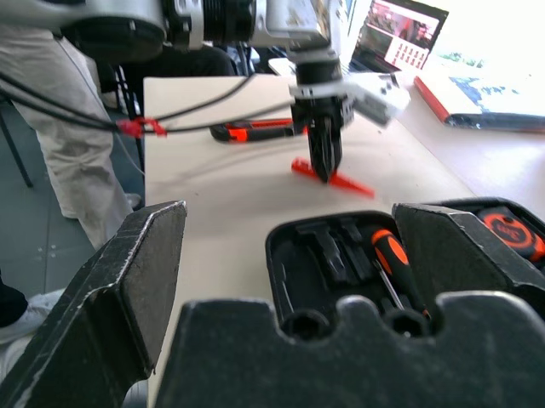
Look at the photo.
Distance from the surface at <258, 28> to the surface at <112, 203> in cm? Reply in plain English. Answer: The distance from the surface at <112, 203> to the surface at <258, 28> is 85.7 centimeters.
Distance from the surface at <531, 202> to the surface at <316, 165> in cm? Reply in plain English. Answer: The distance from the surface at <316, 165> to the surface at <531, 202> is 23.3 centimeters.
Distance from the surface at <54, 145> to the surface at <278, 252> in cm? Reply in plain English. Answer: The distance from the surface at <278, 252> to the surface at <54, 145> is 77.2 centimeters.
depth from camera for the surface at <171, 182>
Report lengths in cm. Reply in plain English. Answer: The z-distance from the camera to the surface at <171, 182> is 38.8 centimeters.
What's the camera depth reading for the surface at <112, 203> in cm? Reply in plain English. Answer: The range from the camera to the surface at <112, 203> is 99.0 centimeters.
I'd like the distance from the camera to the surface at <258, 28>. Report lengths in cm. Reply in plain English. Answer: Looking through the camera, the surface at <258, 28> is about 27.8 centimeters away.
